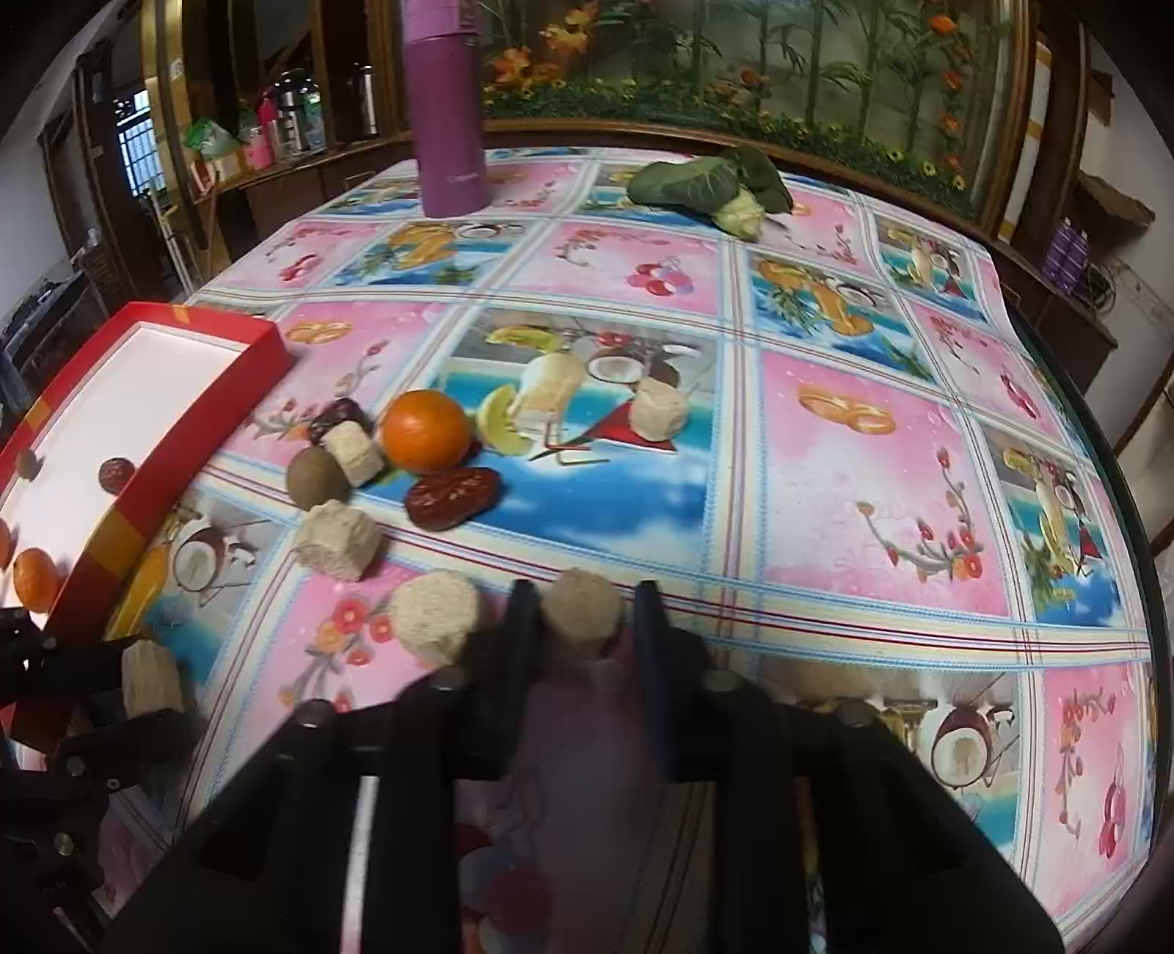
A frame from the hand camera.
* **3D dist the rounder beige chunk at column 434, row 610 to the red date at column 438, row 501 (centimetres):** 3.8
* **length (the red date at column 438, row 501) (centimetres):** 3.1
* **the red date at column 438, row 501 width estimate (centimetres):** 1.7
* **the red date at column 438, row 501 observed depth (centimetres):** 13.5
